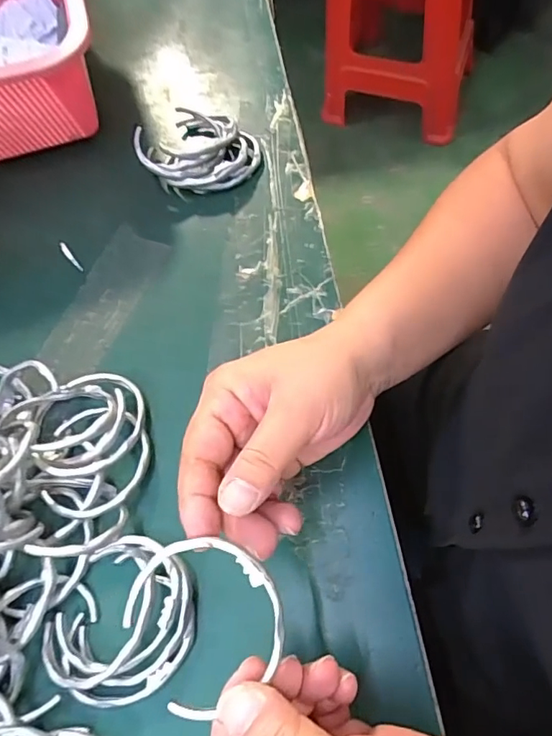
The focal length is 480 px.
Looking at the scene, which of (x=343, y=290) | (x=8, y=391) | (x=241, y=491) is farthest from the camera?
(x=343, y=290)

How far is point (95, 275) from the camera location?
38.1 centimetres

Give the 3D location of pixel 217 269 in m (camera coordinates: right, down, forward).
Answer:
(-0.035, -0.069, 0.364)

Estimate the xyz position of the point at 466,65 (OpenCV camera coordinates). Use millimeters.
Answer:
(548, -852, 1306)

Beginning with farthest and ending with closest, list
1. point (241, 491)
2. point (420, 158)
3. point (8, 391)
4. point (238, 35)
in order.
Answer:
point (420, 158)
point (238, 35)
point (8, 391)
point (241, 491)

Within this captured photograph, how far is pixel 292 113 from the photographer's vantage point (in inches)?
16.07

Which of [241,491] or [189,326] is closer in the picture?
[241,491]

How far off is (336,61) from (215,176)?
1.111 m

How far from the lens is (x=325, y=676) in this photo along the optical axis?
7.85 inches

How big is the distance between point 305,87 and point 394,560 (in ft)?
5.356

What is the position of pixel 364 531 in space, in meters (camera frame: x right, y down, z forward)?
(0.054, 0.094, 0.269)

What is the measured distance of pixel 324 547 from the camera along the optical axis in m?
0.272

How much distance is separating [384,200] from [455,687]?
1.205m

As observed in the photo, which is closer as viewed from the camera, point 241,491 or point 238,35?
point 241,491

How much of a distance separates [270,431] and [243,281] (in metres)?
0.162

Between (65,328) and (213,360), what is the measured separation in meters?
0.105

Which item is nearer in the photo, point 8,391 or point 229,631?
point 229,631

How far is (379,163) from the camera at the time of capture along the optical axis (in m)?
1.315

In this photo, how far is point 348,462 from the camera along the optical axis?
0.944 ft

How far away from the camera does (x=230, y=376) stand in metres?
0.240

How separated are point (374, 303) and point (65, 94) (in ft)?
0.906

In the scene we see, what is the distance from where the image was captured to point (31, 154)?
0.431 meters

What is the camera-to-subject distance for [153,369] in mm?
340
